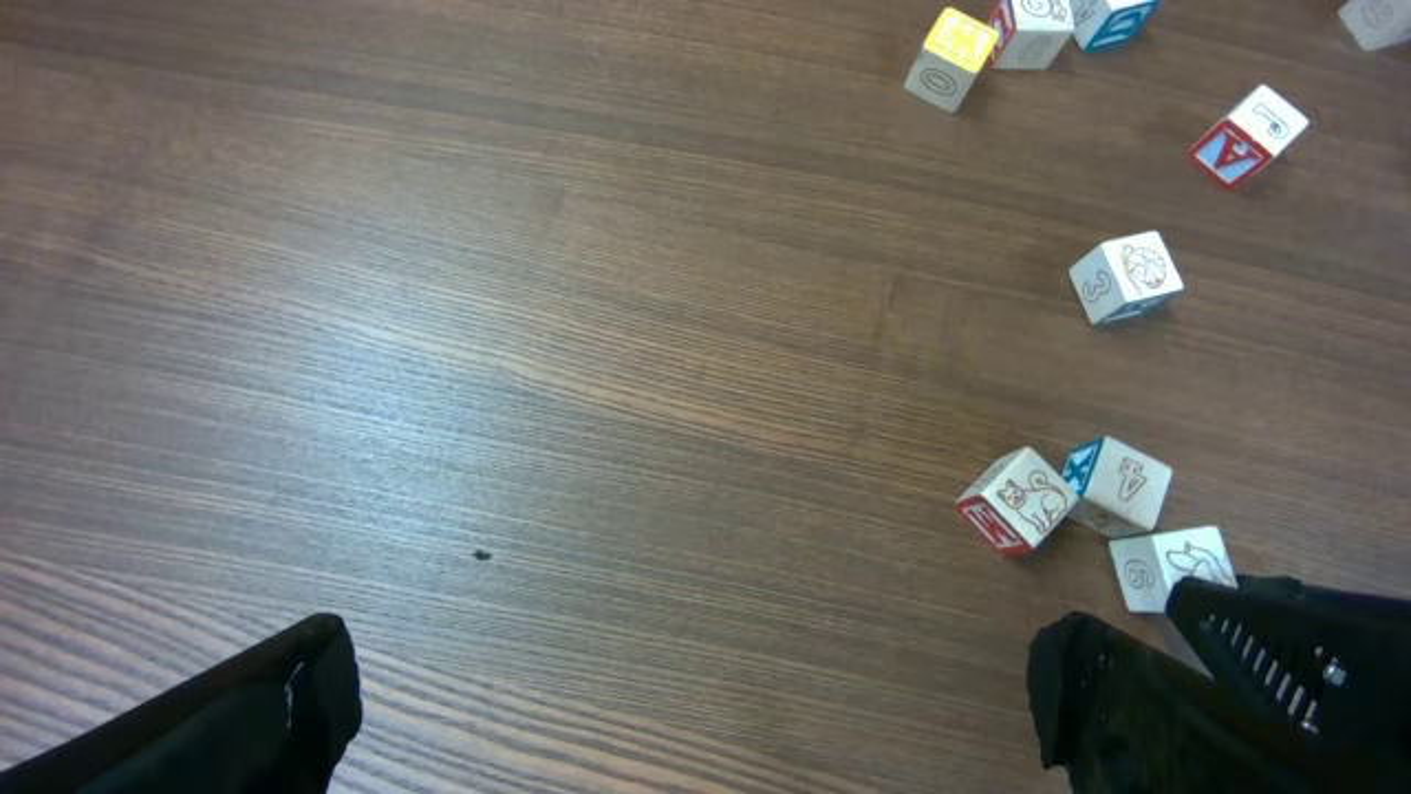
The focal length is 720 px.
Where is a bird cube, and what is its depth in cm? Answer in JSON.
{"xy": [1017, 503], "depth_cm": 28.4}
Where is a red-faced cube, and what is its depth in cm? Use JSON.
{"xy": [1251, 135], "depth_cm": 34.0}
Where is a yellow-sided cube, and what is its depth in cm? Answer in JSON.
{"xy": [962, 40], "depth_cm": 34.7}
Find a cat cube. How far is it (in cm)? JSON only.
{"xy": [1158, 559], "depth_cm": 28.3}
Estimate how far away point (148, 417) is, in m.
0.308
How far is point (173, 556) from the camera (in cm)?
29.4
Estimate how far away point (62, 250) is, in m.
0.328
